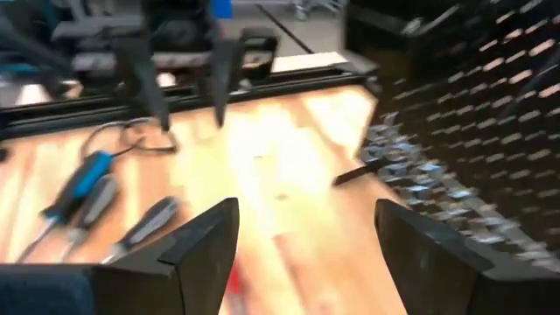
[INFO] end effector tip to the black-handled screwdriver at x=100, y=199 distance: 0.367 meters
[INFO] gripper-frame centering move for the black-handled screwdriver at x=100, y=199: left 0.253 meters and down 0.127 meters
